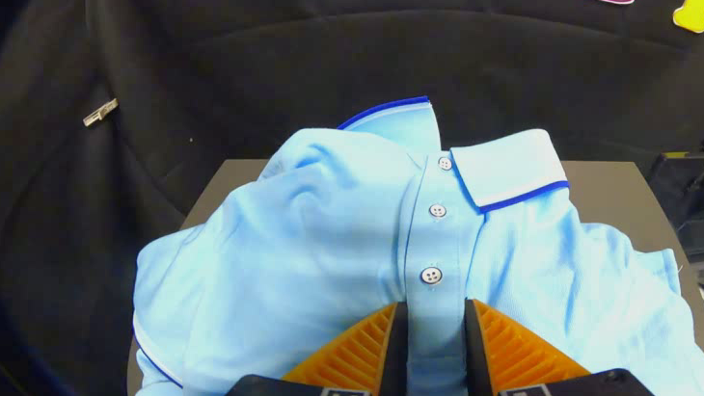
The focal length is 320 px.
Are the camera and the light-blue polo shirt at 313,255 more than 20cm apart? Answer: nope
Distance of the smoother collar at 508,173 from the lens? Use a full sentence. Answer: The smoother collar at 508,173 has a depth from the camera of 16.0cm.
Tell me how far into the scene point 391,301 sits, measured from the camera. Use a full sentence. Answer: As far as I can tell, point 391,301 is 14.2cm from the camera.
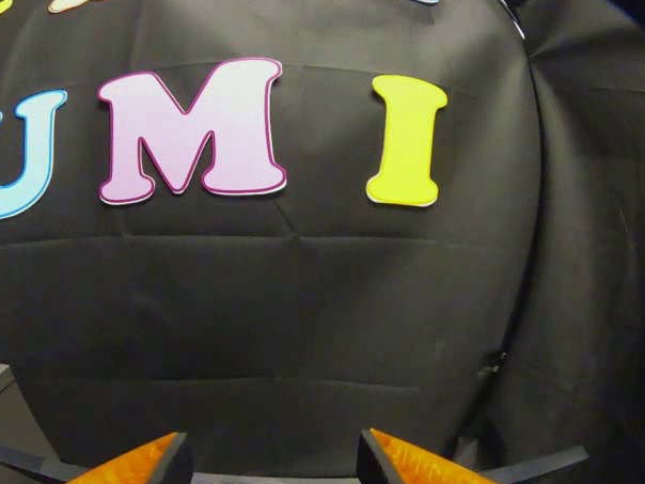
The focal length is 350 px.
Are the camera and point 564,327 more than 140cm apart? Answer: nope
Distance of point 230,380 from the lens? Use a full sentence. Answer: Point 230,380 has a depth from the camera of 67.0cm.
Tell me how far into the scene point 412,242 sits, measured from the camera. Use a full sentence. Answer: As far as I can tell, point 412,242 is 69.7cm from the camera.
